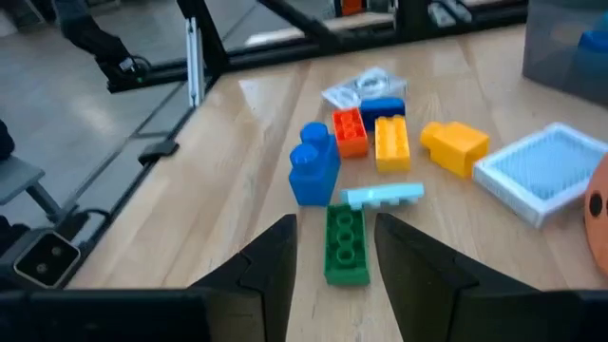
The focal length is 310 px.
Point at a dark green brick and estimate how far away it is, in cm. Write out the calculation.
Location: (346, 244)
Endpoints: (346, 204), (346, 285)
Size in the image = 285 - 204 = 81 px
Actual size ≈ 6.5 cm
Distance = focal length × actual size / size in the image = 310 × 6.5 / 81 = 24.9 cm
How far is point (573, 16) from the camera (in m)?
0.284
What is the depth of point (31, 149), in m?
2.594
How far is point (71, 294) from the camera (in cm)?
3.5
